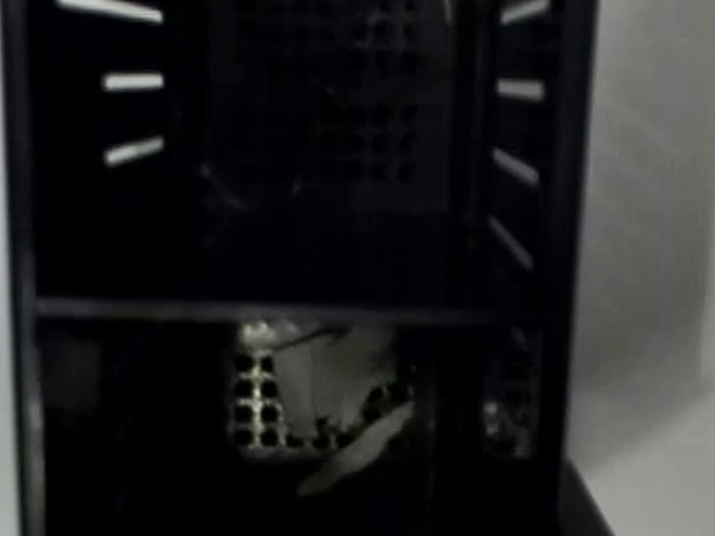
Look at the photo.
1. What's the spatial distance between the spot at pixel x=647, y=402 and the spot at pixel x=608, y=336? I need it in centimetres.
1.7cm
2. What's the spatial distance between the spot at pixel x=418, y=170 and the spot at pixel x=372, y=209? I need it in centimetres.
1.1cm
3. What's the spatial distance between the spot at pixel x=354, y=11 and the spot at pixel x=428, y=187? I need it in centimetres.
3.5cm
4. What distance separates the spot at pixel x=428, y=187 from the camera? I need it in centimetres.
24.1cm
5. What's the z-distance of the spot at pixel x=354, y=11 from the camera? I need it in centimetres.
23.8cm
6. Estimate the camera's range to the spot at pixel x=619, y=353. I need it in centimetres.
27.3cm
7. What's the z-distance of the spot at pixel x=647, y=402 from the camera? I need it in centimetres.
27.4cm
